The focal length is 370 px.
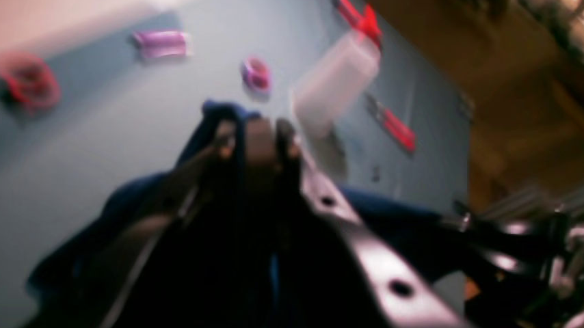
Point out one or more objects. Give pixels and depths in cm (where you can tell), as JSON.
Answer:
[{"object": "translucent white bottle", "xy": [336, 83], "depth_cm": 58.7}, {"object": "red ring", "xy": [29, 81]}, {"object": "small purple ring", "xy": [256, 73]}, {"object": "purple roll", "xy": [160, 42], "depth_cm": 52.2}, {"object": "t-shirt", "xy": [125, 199]}]

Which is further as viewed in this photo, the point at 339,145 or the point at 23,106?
the point at 339,145

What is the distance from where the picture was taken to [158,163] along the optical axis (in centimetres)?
41.4

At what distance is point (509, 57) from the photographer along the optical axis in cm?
184.2

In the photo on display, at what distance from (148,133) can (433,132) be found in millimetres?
648

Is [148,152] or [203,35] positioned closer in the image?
[148,152]

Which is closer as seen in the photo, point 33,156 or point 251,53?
point 33,156

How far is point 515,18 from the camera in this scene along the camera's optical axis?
1.731m

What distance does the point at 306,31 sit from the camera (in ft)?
2.577

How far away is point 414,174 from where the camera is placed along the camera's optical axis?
2.365 feet

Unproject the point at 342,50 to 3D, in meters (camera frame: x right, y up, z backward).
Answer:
(0.075, 0.171, -0.579)

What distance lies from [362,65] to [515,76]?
1.651m

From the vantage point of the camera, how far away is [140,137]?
1.376 feet

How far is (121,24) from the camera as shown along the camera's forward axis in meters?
0.497

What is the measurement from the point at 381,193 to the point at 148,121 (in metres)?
0.389

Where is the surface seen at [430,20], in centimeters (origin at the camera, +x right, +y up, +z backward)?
(60.8, 63.5, -174.0)

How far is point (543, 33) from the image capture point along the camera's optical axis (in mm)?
1773

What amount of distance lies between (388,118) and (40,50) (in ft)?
2.005
